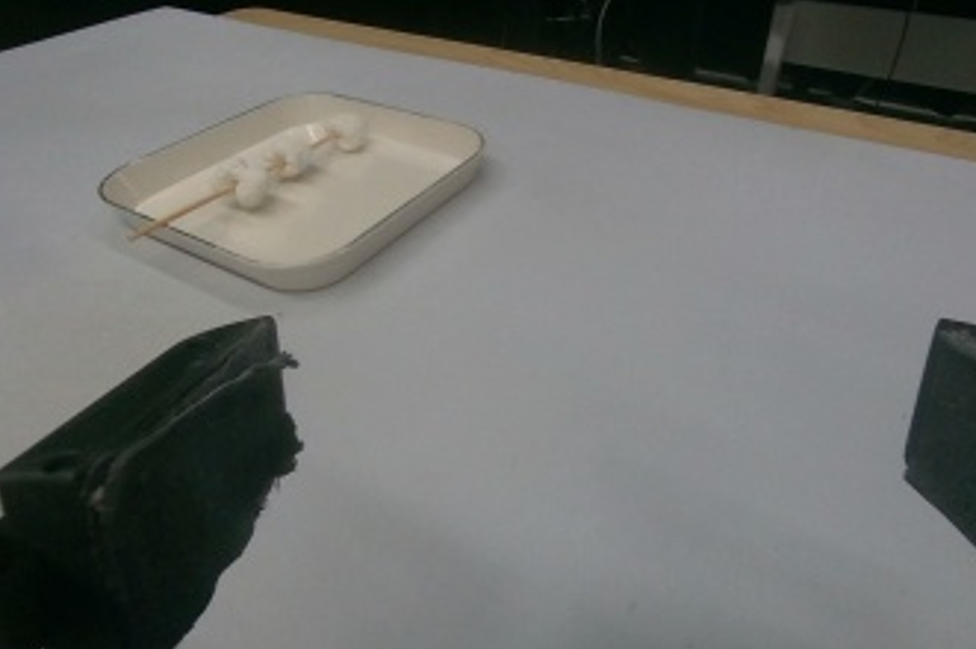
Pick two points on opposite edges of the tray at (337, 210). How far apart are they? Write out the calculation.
Real size ≈ 15.6 cm
Edge pixels: (175, 247), (456, 124)
Size in pixels = sqrt((456 - 175)^2 + (247 - 124)^2) = 307 px
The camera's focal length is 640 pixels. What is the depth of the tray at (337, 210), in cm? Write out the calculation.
Depth = focal length * real size / size in pixels = 640 * 15.6 / 307 = 32.5 cm
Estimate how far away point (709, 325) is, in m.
0.252
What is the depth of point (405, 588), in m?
0.170
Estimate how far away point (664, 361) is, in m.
0.237
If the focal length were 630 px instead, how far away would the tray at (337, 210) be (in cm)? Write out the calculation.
Depth = focal length * real size / size in pixels = 630 * 15.6 / 307 = 32.0 cm
